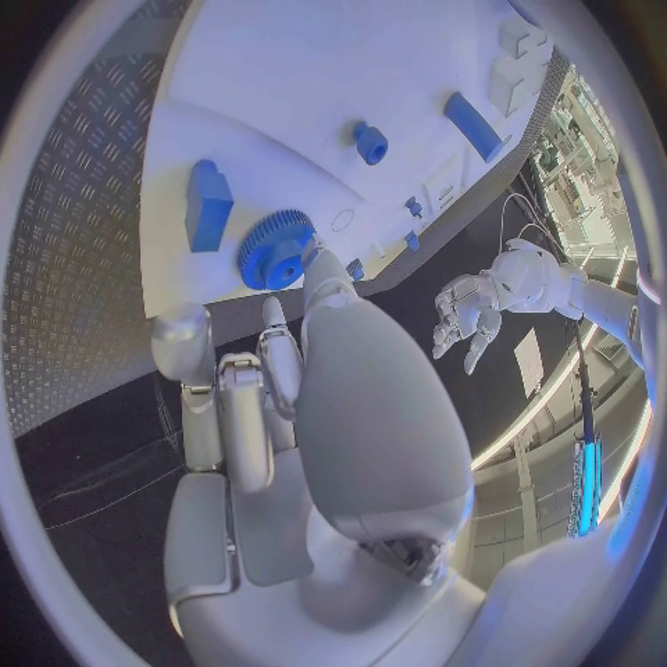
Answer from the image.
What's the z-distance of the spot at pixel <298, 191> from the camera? 10.0 cm
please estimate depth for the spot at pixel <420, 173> 14.8 cm
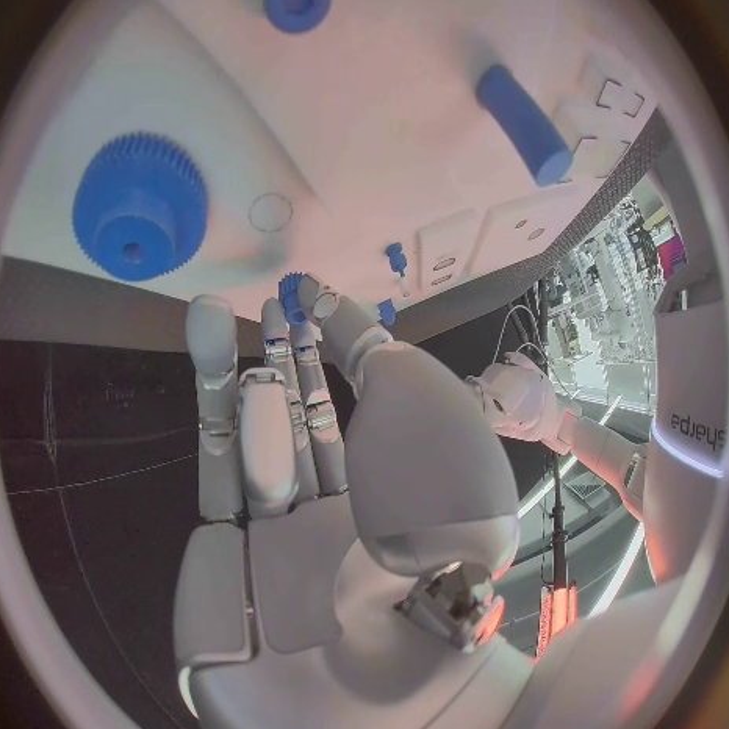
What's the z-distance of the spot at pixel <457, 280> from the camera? 26.7 cm
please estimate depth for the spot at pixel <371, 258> 17.0 cm
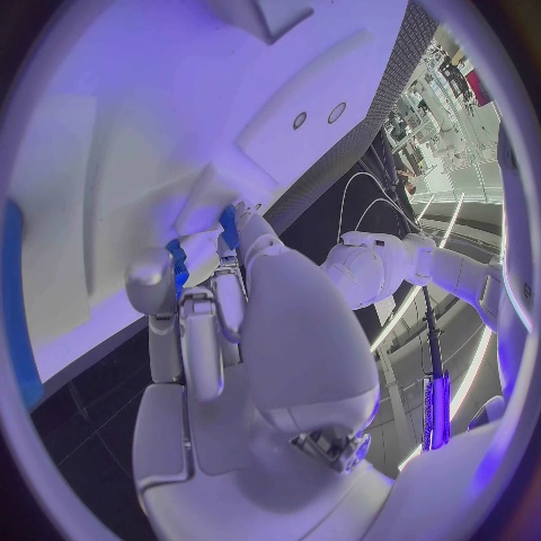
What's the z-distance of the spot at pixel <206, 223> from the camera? 12.2 cm
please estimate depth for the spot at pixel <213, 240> 18.7 cm
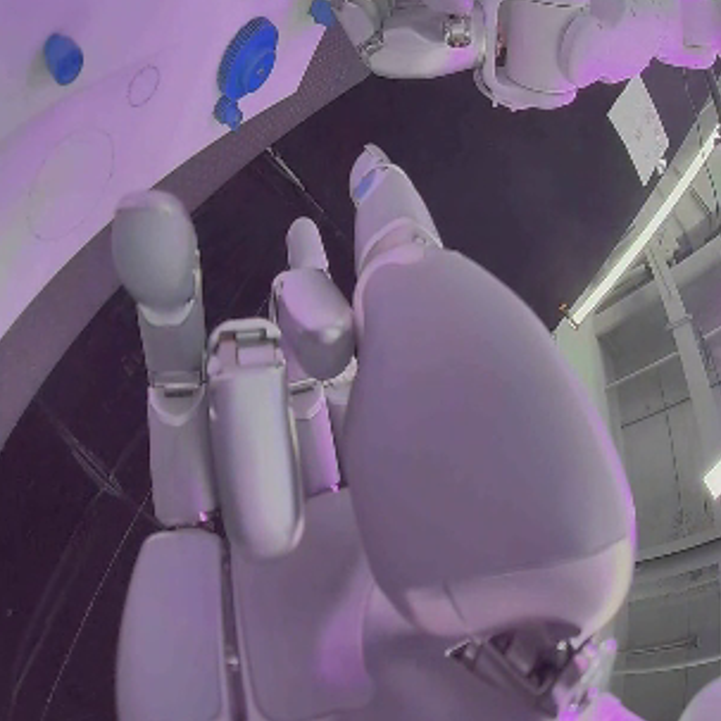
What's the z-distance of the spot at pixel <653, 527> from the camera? 192.3 cm
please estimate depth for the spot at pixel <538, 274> 109.2 cm
